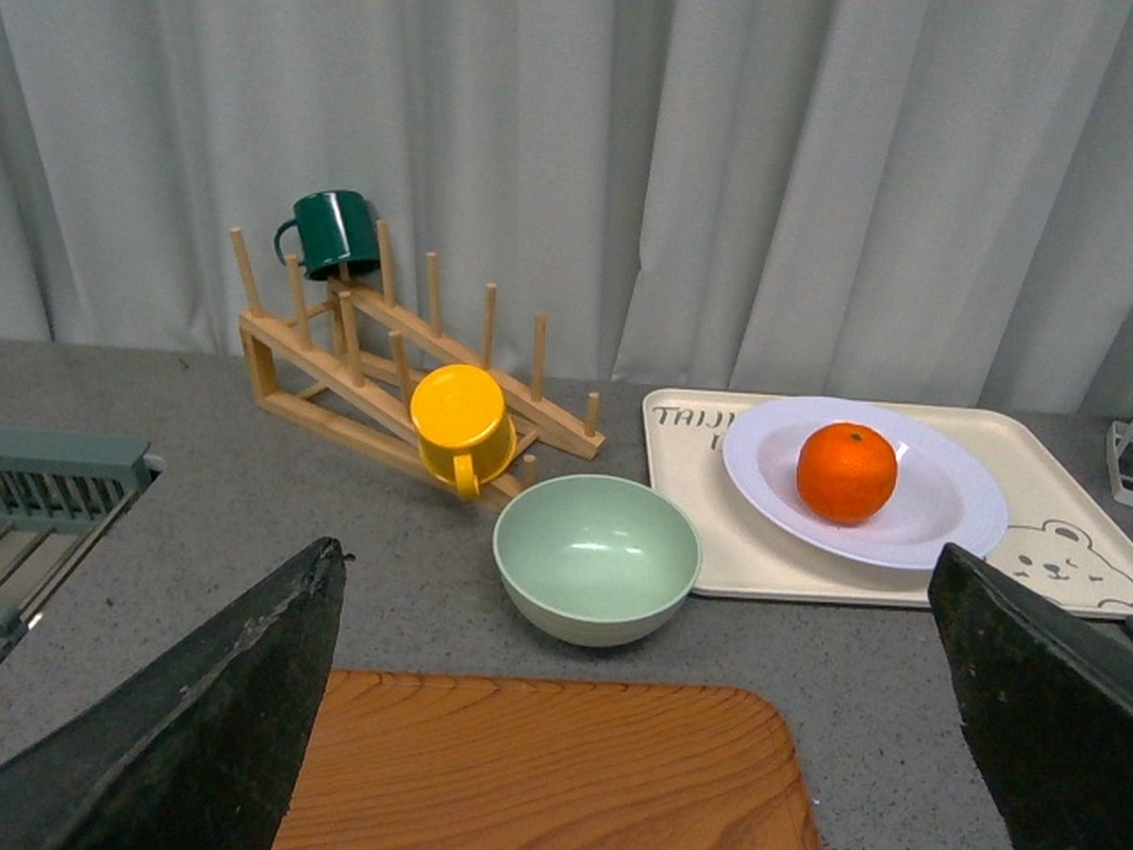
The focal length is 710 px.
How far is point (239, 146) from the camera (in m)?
0.65
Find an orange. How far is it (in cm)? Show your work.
Position in the image: (848, 473)
Edges: (834, 523), (858, 425)
Span in the image = √((858 − 834)² + (523 − 425)²) = 101 px
Real span ≈ 7.9 cm
Depth = focal length × real span / span in the image = 710 × 7.9 / 101 = 55.5 cm
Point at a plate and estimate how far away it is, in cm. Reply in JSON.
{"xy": [940, 503], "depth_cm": 60.1}
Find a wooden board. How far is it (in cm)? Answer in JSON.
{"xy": [533, 764], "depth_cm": 37.6}
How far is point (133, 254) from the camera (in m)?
0.70
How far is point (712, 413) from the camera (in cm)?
71.9
